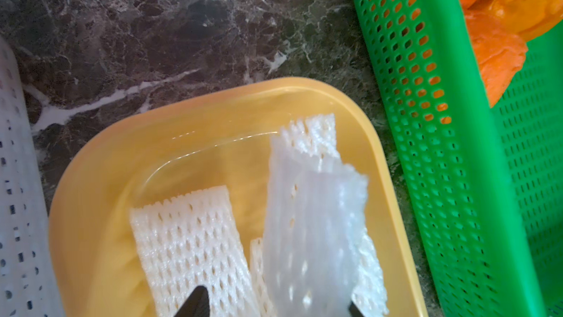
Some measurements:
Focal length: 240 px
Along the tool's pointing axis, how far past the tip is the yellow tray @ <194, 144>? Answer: Still 8.7 cm.
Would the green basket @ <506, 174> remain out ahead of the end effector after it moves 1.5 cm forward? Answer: yes
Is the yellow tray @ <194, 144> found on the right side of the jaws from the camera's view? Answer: no
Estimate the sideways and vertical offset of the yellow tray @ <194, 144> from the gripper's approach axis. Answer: The in-plane displacement from the gripper axis to the yellow tray @ <194, 144> amounts to 4.8 cm to the left and 2.4 cm up.
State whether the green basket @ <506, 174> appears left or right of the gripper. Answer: Looks like right.
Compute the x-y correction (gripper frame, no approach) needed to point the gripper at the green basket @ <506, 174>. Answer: Move 10.4 cm to the right and 3.6 cm up.
